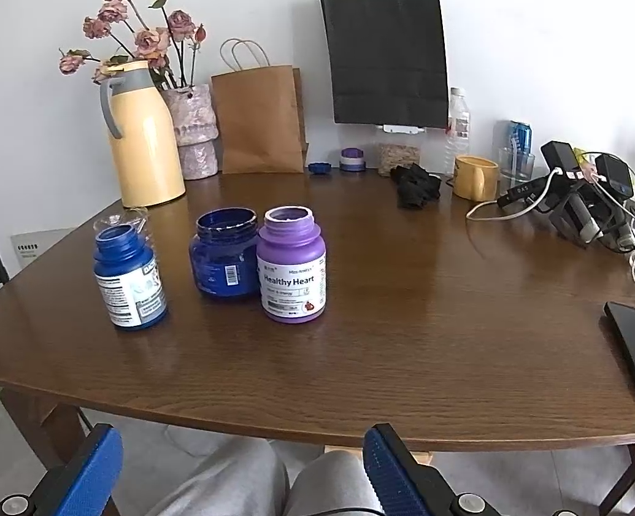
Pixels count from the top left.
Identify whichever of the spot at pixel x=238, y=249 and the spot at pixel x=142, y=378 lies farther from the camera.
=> The spot at pixel x=238, y=249.
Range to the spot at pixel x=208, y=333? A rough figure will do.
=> Roughly 13 inches.
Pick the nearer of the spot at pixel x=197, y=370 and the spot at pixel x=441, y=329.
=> The spot at pixel x=197, y=370 is nearer.
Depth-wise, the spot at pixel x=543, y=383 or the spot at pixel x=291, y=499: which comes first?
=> The spot at pixel x=543, y=383 is closer to the camera.
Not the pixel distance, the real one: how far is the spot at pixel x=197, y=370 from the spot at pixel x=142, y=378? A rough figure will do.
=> It comes to 2 inches.
